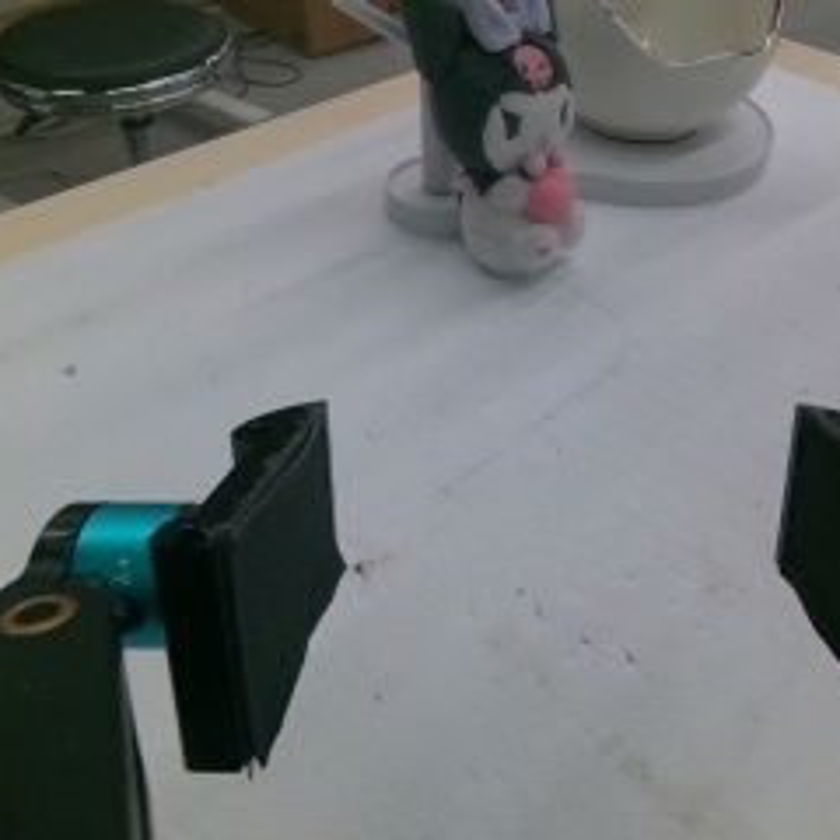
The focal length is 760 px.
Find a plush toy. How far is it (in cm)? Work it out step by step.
Pixel: (498, 89)
Endpoints: (445, 144), (573, 109)
Span in the image = sqrt((573 - 445)**2 + (144 - 109)**2) = 133 px
Actual span ~ 5.7 cm
Depth = focal length * actual span / span in the image = 760 * 5.7 / 133 = 32.6 cm
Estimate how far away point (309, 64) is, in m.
2.030
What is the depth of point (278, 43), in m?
2.120
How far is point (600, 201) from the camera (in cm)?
40.9
